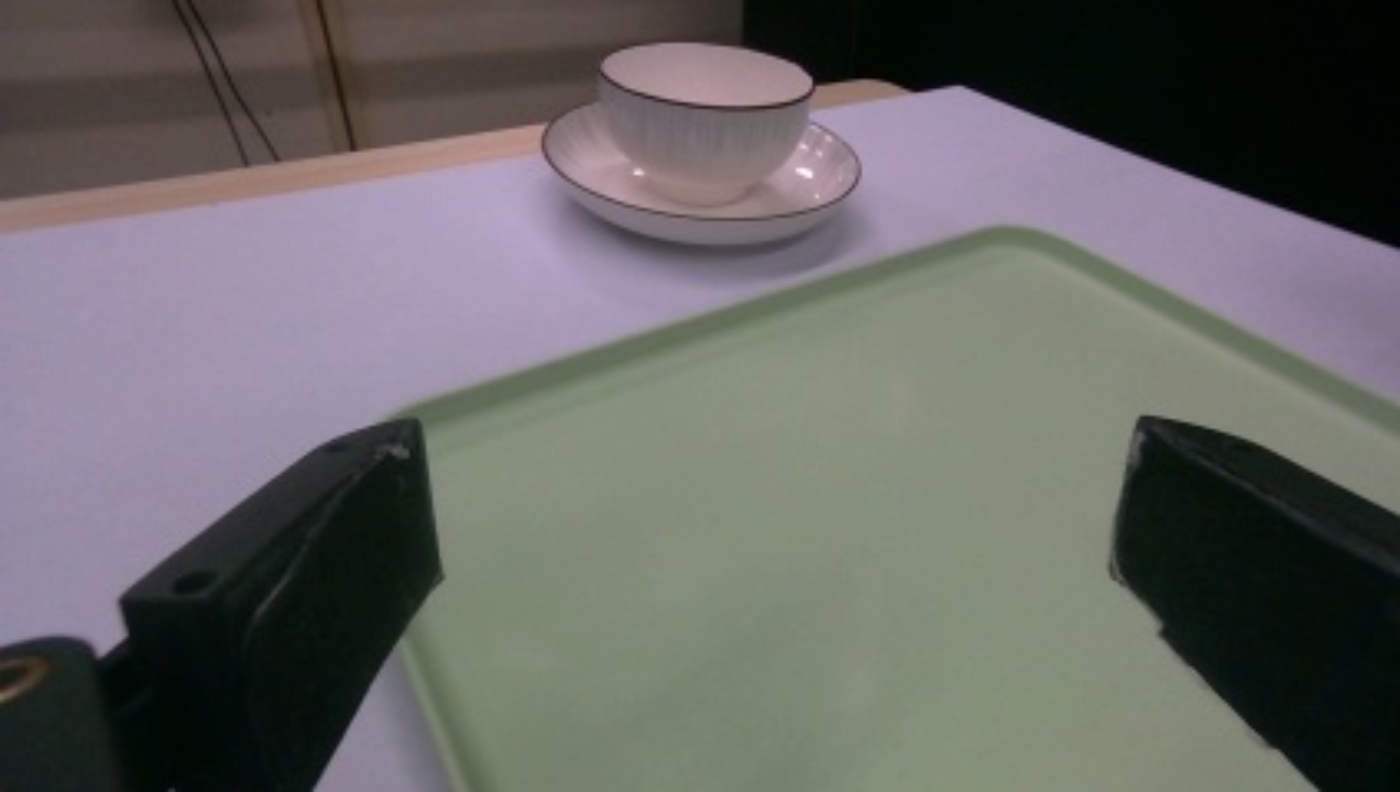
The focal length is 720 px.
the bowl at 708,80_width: 10.1 centimeters
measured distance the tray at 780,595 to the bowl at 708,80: 32.1 centimeters
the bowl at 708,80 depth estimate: 41.9 centimeters
